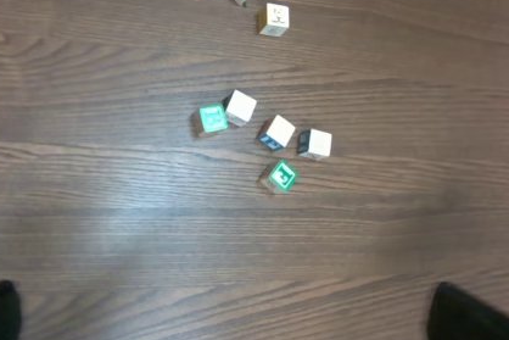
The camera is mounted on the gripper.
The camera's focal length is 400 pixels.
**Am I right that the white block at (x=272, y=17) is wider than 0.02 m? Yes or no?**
Yes.

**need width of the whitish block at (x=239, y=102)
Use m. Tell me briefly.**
It measures about 0.036 m.

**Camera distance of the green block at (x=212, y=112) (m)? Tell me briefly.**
The depth is 0.463 m.

